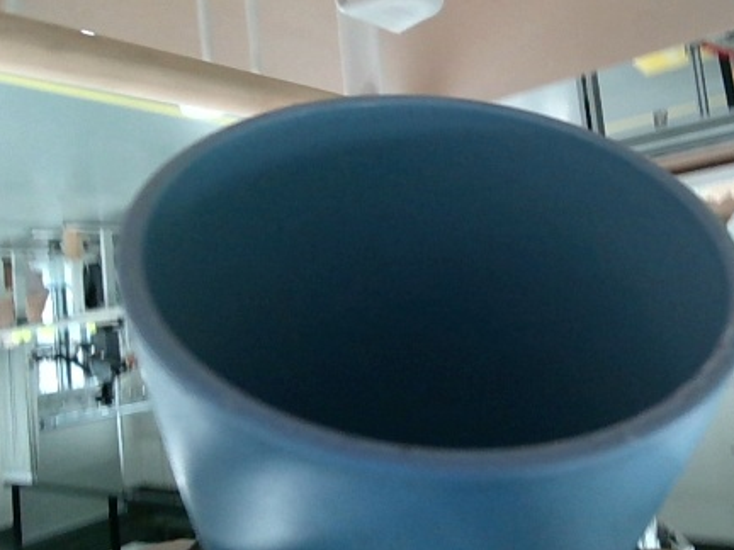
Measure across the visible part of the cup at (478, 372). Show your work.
Real size ~ 6.4 cm
Edge pixels: (141, 372), (731, 372)
Size in pixels = 731 - 141 = 590 px
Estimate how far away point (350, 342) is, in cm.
12.8
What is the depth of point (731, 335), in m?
0.077
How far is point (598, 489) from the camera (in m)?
0.067
